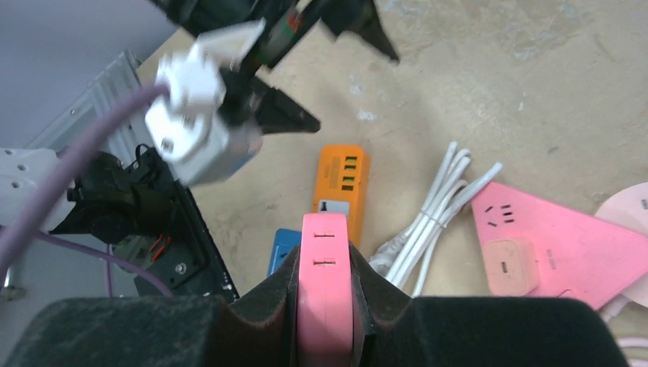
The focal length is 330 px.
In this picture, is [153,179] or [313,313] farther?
[153,179]

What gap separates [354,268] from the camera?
102 millimetres

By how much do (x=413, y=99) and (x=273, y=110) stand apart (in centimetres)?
17.5

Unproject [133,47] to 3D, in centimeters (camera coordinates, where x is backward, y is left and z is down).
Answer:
(-54.6, 32.8, -23.3)

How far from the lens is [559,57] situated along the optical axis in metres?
0.331

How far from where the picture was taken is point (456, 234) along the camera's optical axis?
0.333m

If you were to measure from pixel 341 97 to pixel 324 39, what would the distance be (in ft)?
0.288

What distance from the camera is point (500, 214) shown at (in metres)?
0.290

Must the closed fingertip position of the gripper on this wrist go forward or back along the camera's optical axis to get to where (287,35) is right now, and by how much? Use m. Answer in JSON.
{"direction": "forward", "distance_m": 0.021}

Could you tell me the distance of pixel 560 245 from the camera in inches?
10.24

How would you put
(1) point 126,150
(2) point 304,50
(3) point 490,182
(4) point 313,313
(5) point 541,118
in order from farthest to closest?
(1) point 126,150, (2) point 304,50, (5) point 541,118, (3) point 490,182, (4) point 313,313

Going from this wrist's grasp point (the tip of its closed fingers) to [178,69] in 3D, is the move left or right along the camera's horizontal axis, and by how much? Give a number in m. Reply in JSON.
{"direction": "left", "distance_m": 0.061}

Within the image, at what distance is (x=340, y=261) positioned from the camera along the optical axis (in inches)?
4.30

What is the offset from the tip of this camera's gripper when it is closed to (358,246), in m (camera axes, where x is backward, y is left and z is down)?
(-0.214, -0.032, 0.038)

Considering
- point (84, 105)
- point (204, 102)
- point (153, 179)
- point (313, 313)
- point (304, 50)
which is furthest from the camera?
point (84, 105)

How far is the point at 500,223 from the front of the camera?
290 mm

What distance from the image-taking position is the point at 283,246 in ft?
0.966

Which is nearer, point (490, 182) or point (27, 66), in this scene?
point (490, 182)

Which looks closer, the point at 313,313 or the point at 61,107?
the point at 313,313

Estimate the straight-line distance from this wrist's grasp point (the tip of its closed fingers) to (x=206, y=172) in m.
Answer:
0.064

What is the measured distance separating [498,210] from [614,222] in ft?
0.279

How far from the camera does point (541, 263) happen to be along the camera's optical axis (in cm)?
26.7

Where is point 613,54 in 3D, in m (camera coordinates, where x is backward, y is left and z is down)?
(-0.316, -0.272, -0.128)

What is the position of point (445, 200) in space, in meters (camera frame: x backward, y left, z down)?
(-0.312, -0.108, 0.012)

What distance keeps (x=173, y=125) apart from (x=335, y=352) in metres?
0.115

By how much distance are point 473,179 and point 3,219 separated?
42.0cm

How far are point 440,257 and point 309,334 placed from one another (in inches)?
10.66
